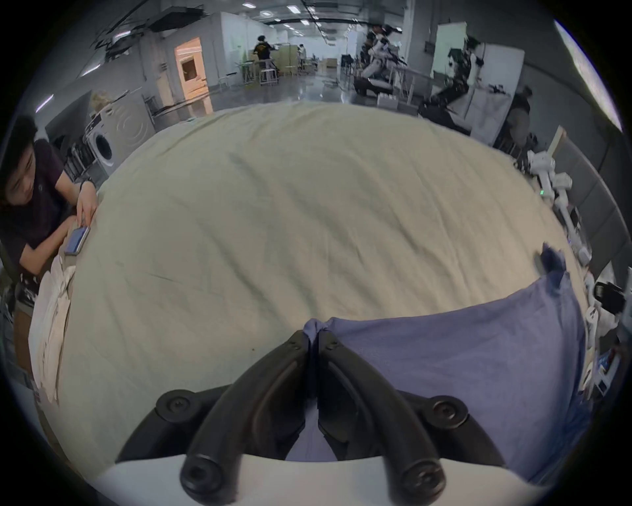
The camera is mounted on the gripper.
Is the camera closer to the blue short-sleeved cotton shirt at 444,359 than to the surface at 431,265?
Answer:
Yes.
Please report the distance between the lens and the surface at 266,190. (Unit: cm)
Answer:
Roughly 21.7 centimetres.
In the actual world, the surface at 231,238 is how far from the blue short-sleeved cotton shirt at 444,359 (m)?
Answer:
Approximately 0.232 metres.
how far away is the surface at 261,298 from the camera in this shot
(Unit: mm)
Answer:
146 millimetres.
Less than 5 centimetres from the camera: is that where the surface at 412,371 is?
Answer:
No.
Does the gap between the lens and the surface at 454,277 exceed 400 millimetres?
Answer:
No.
